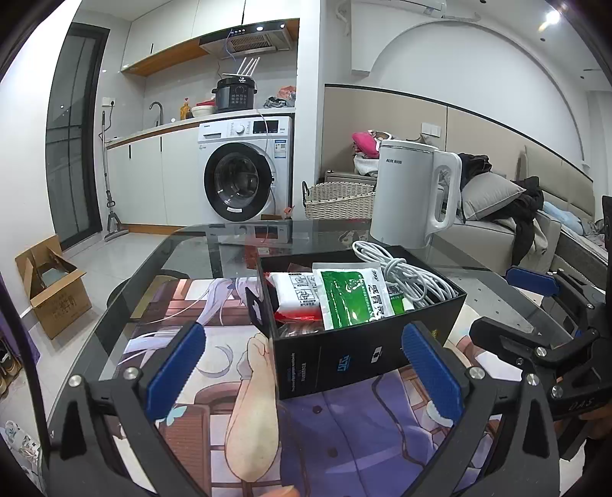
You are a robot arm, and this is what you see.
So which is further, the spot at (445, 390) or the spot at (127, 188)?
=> the spot at (127, 188)
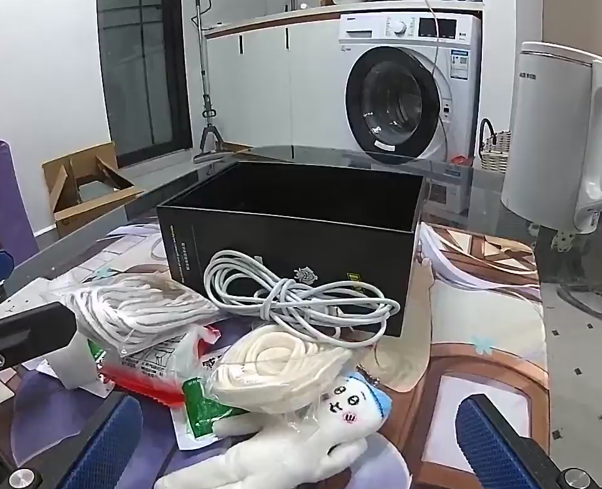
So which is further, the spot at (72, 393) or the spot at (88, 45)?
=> the spot at (88, 45)
